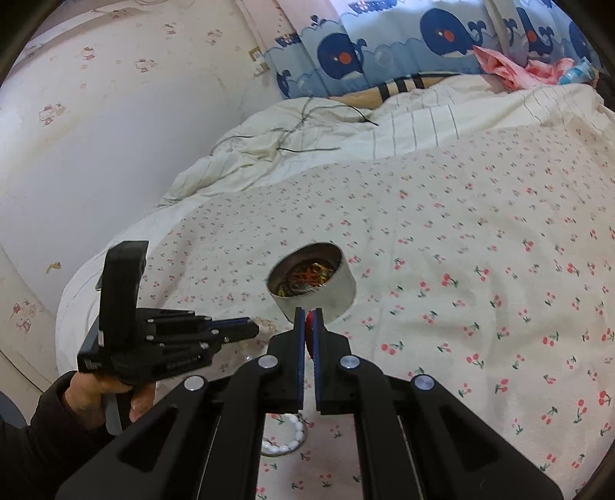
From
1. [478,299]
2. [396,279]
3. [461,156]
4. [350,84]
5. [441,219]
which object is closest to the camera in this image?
[478,299]

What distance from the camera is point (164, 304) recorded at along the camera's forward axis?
455 millimetres

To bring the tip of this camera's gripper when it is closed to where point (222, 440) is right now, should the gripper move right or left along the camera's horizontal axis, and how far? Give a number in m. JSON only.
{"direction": "left", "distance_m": 0.023}

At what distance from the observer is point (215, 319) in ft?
1.138

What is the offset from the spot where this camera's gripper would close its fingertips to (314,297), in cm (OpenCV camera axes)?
(0.5, 0.3, 11.0)

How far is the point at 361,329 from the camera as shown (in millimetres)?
218

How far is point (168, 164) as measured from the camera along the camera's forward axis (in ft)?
2.704

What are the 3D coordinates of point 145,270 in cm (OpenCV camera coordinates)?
(-38.0, 2.8, 45.8)

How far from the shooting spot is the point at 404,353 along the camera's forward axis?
181mm

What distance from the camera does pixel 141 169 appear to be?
0.732 meters

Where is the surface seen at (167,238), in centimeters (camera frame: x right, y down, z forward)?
(-36.7, -5.2, 53.6)

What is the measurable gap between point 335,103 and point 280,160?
35.0 cm

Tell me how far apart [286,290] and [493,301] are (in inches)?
9.03

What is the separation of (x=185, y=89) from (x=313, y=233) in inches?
43.35

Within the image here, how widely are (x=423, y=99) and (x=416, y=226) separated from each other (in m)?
0.609

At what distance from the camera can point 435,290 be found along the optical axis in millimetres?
210

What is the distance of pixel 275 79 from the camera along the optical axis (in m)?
0.904

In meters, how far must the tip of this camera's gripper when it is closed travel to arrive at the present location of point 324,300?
0.118

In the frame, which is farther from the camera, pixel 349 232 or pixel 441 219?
pixel 349 232

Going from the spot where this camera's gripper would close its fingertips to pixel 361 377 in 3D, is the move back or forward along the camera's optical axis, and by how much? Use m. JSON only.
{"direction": "back", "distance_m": 0.060}

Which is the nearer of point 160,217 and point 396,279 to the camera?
point 396,279

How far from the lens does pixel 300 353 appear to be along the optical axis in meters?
0.088

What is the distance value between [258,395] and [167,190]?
3.301 feet

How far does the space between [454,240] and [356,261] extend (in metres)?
0.130

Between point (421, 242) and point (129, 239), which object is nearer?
point (421, 242)

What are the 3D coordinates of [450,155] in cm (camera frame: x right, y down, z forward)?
(26.4, -19.1, 35.3)

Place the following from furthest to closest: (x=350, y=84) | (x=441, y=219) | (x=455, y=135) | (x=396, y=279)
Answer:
(x=350, y=84)
(x=455, y=135)
(x=441, y=219)
(x=396, y=279)
